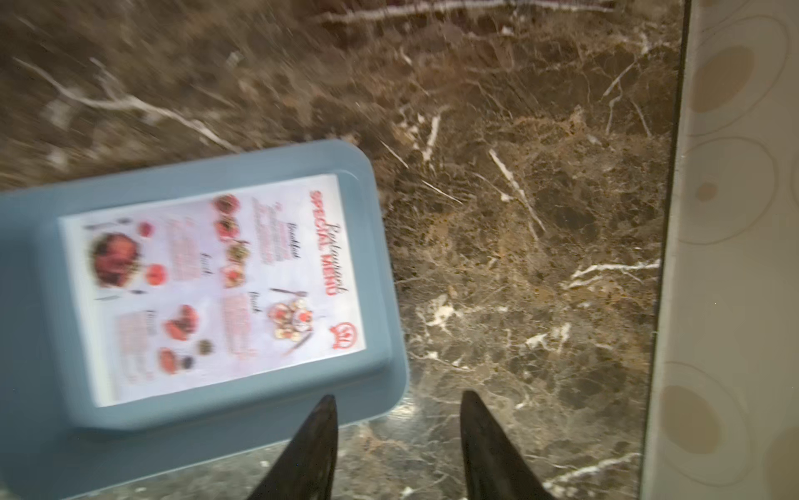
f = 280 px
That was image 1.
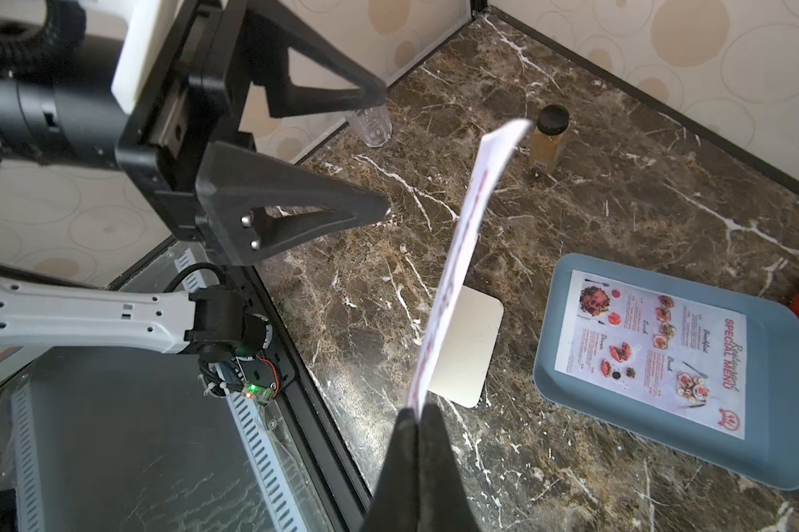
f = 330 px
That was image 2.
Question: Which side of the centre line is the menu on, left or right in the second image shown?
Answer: right

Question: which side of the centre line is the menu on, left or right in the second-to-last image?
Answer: left

